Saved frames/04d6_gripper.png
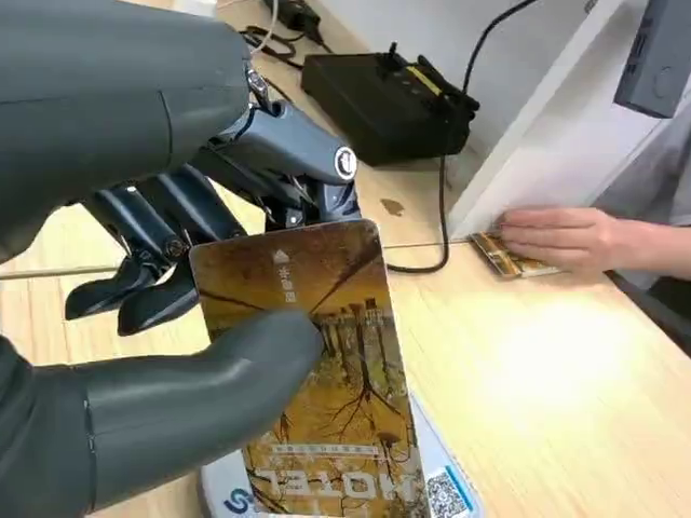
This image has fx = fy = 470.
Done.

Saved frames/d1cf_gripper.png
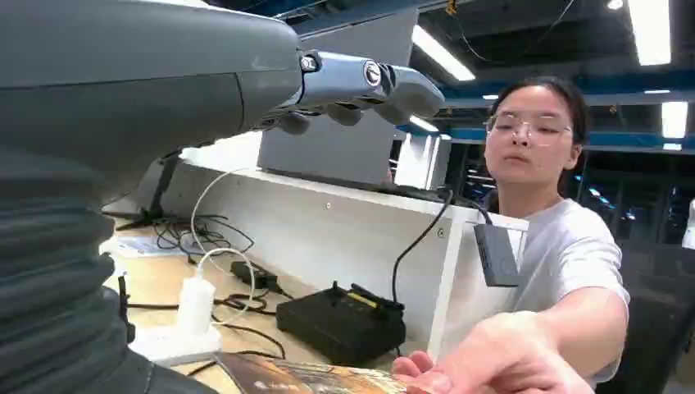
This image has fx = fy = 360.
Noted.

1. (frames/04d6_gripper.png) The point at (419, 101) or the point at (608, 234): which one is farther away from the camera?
The point at (419, 101)
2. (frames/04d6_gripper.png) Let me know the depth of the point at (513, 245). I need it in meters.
0.511 m
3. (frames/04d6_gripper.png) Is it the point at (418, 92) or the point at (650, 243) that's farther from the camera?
The point at (418, 92)
